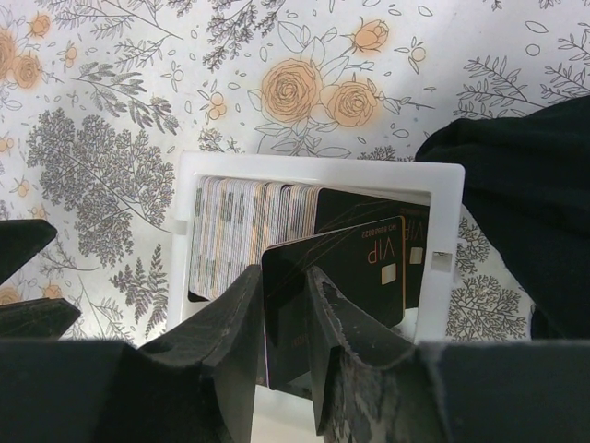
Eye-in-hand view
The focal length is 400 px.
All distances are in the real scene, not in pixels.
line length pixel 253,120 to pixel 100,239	0.151m
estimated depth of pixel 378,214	0.173m
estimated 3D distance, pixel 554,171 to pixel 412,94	0.098m
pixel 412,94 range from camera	0.220m
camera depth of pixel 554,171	0.141m
